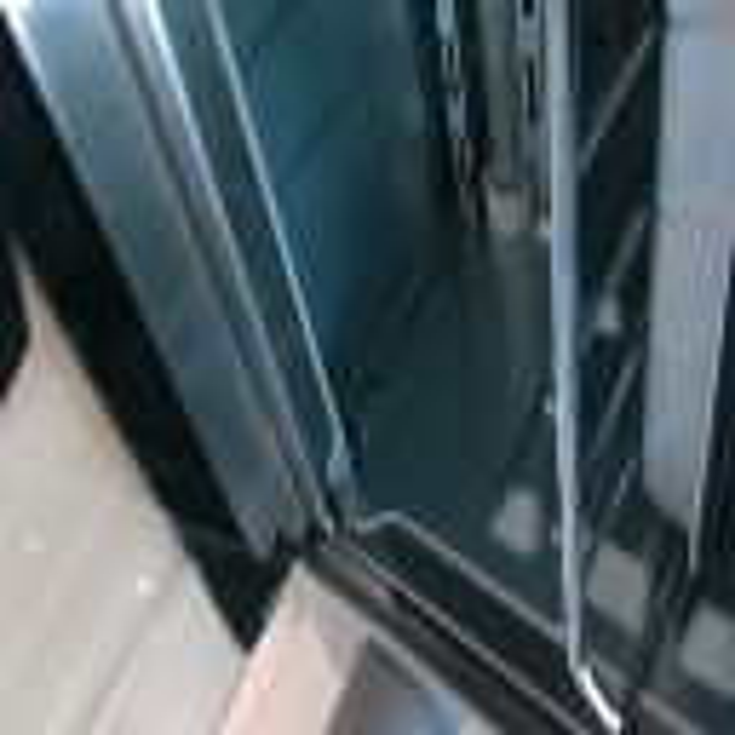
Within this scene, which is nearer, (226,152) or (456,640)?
(226,152)

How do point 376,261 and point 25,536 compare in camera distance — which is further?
point 376,261

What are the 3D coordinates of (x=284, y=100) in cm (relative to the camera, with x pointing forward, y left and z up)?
(16.2, 1.9, 4.5)

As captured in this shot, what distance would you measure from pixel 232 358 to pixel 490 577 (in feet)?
0.241

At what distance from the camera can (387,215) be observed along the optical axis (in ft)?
0.670

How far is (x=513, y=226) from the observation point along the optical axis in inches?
8.59

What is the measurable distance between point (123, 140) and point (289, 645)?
0.556ft

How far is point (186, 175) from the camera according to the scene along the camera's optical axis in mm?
129

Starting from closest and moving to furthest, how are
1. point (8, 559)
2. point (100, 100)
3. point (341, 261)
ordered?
1. point (100, 100)
2. point (8, 559)
3. point (341, 261)

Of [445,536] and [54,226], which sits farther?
[445,536]

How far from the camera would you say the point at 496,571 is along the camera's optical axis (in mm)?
173

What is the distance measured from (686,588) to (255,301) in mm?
105

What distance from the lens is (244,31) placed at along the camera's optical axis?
0.149 m

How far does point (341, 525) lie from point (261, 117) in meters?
0.082

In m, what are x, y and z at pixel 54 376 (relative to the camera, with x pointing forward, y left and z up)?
(0.149, 0.065, -0.002)

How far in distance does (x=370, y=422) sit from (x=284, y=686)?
0.317ft

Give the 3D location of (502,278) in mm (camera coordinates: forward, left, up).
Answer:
(214, -40, 20)

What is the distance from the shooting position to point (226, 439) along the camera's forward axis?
15.9 cm

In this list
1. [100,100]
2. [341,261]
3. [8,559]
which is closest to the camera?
[100,100]

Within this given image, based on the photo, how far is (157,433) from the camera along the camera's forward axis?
147 mm

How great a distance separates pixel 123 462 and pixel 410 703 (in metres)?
0.089

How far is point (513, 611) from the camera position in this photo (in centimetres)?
16.8

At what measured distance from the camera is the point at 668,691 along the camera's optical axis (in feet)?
0.495
